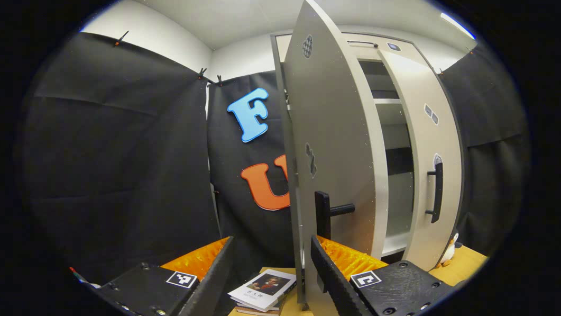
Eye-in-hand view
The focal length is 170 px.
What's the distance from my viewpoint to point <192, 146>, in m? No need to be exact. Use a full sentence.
In this image, the depth of point <192, 146> is roughly 0.83 metres.
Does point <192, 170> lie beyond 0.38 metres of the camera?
yes
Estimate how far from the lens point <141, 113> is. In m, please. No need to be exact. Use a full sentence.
Point <141, 113> sits 0.52 metres from the camera.
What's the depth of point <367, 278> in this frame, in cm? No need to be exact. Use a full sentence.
Relative to the camera, point <367, 278> sits at a depth of 6 centimetres.
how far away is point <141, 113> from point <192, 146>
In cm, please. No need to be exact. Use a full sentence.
The distance separating point <192, 146> and point <141, 113> is roughly 36 centimetres.
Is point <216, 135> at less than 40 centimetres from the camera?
no
